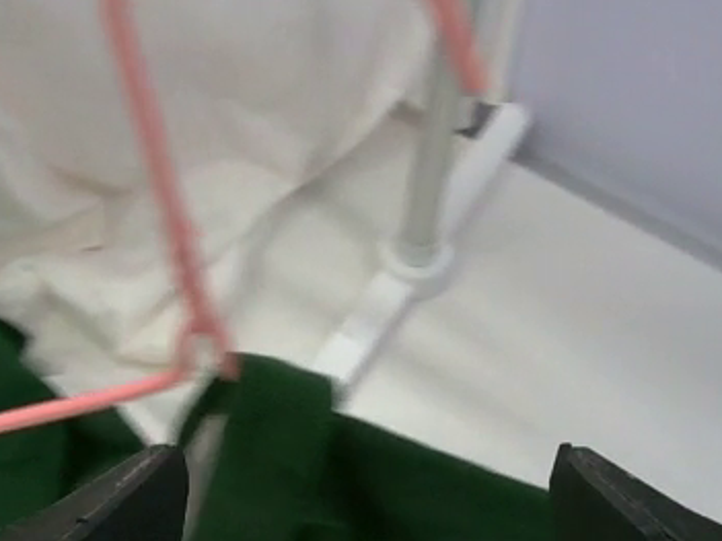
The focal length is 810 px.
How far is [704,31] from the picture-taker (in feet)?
1.92

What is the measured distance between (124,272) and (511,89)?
363 mm

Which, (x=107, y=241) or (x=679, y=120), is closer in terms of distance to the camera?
(x=107, y=241)

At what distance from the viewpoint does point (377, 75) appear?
60.9 cm

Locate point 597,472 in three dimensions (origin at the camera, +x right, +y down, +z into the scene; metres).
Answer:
(0.036, 0.031, 0.121)

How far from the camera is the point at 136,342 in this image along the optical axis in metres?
0.54

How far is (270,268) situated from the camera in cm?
62.1

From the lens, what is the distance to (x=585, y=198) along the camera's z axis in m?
0.70

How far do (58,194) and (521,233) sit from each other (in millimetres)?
356

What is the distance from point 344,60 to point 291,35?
53 millimetres

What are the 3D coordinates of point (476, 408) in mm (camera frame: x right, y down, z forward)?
(83, 99, 576)

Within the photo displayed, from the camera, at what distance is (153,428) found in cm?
49.1

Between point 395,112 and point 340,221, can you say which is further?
point 395,112

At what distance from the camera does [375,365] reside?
1.923ft

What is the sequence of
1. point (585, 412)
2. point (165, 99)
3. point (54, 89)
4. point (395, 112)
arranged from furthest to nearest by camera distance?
point (395, 112) → point (585, 412) → point (165, 99) → point (54, 89)

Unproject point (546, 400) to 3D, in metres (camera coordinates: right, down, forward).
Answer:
(0.135, 0.095, 0.586)

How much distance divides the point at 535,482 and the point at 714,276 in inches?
9.94

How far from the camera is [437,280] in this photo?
0.61 meters

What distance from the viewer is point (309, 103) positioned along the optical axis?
590 millimetres

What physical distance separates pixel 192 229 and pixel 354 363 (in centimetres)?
15.4

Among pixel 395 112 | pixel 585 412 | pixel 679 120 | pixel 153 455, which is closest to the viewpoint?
pixel 153 455

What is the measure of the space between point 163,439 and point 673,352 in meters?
0.39
